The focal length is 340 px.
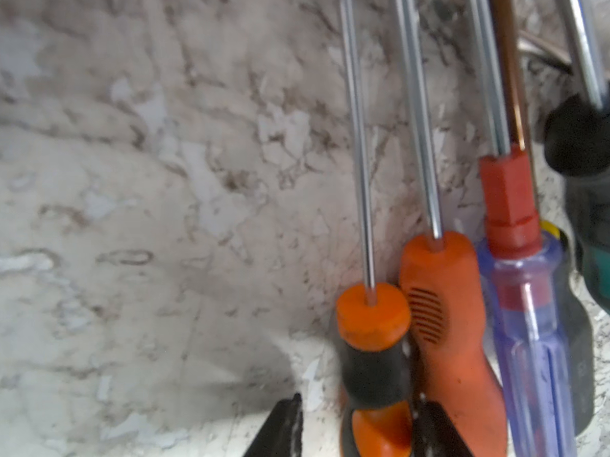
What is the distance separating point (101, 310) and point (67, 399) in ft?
0.08

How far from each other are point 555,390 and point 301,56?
4.07 inches

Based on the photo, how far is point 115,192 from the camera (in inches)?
2.80

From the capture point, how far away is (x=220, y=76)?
6.7 cm

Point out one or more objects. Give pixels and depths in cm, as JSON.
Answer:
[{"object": "orange-and-black screwdriver", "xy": [373, 367], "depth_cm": 8.3}, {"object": "all-orange handle", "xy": [445, 312], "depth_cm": 7.9}]

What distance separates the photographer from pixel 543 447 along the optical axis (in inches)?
3.61

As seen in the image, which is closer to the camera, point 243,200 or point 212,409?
point 243,200

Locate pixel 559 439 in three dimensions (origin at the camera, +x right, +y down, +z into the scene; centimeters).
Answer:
(7.5, 5.8, 9.1)

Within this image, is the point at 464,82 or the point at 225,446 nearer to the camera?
the point at 464,82

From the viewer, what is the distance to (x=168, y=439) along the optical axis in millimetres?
101

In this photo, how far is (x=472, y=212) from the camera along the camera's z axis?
99 millimetres

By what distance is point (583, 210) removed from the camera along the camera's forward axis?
88 millimetres

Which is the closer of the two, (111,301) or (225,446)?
(111,301)

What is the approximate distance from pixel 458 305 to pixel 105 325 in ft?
0.26

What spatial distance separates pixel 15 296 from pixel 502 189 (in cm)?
10.3

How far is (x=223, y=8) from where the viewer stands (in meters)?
0.06

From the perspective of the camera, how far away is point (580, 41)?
70 mm

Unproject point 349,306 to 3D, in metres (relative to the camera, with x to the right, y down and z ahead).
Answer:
(0.012, 0.018, 0.086)
